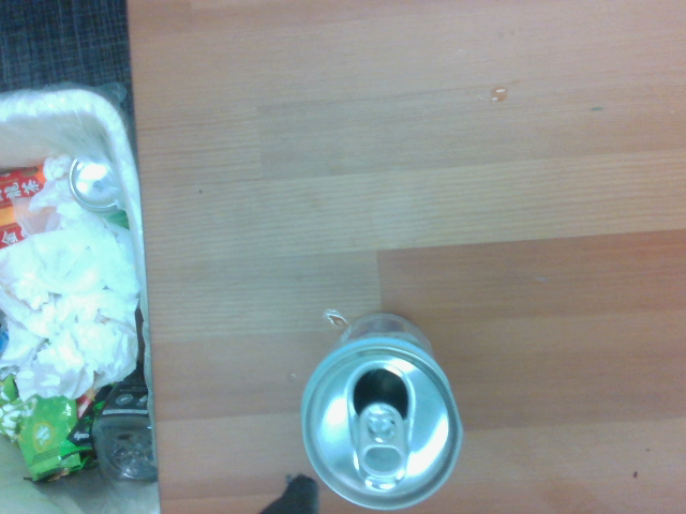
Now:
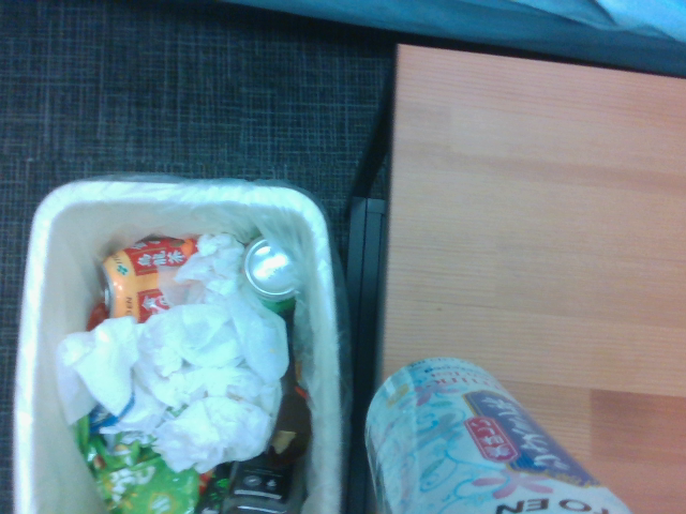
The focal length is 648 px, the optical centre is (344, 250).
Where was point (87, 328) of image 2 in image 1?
out of view
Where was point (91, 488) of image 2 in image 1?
out of view
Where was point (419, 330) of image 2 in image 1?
[181, 218]
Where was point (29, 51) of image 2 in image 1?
out of view
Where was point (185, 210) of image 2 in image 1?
out of view
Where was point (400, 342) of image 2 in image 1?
[161, 234]
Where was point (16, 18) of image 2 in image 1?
out of view
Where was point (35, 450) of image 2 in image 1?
out of view
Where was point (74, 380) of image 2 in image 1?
out of view
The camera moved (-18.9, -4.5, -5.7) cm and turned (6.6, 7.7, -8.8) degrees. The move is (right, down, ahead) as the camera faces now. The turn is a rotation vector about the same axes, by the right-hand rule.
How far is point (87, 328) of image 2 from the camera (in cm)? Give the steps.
Match in image 1: out of view, so can't triangulate
Estimated depth ≈ 53.1 cm
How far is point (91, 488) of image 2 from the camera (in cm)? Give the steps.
Match in image 1: out of view, so can't triangulate
Estimated depth ≈ 51.7 cm
